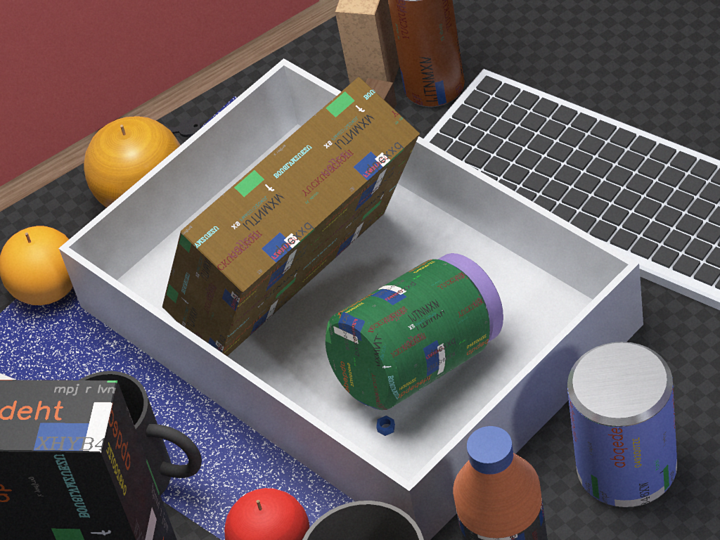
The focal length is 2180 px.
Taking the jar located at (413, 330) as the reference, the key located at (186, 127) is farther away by 0.29m.
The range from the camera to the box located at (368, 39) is 1.86m.
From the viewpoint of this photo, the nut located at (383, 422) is 1.67m away.
